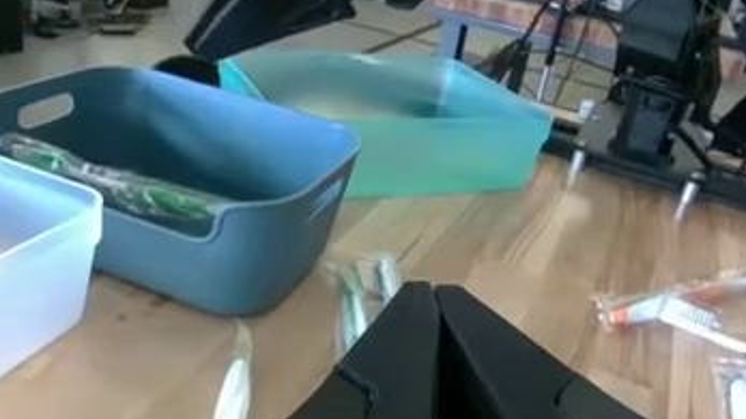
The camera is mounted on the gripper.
Say whether the dark grey plastic bin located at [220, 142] is less than 30 in from the pincer tips.
Answer:
Yep
